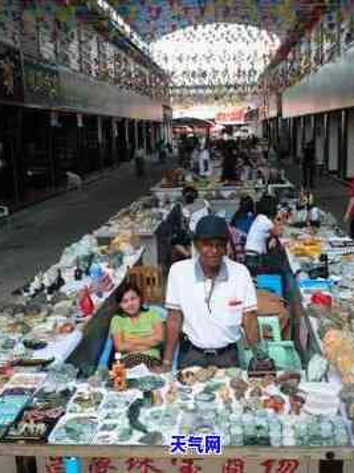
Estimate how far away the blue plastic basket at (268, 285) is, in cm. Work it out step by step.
Endpoints: (256, 284), (282, 284)
Real span ~ 34.2 cm
Span in pixels = 282 - 256 = 26 px
Focal length ~ 560 px
Distance = focal length * real span / span in pixels = 560 * 34.2 / 26 = 736.6 cm
